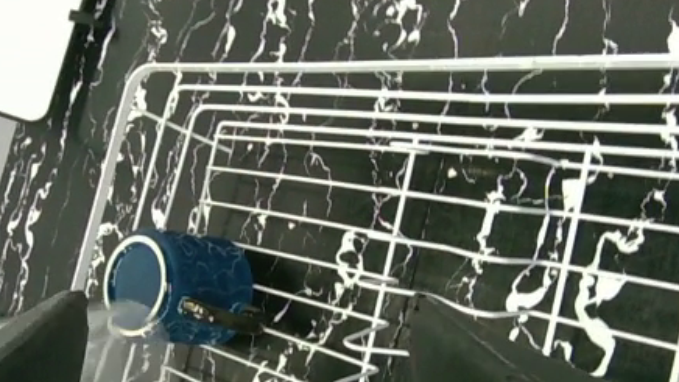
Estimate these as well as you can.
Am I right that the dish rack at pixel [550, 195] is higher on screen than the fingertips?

Yes.

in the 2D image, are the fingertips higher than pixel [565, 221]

No.

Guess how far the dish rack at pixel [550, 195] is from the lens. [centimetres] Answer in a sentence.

Along the camera's viewing axis, the dish rack is 38.6 cm out.

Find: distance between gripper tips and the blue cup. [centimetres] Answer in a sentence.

From the fingertips, the distance to the blue cup comes to 29.1 cm.

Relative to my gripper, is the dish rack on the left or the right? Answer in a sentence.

In the photo, the dish rack is found to the right of the gripper.

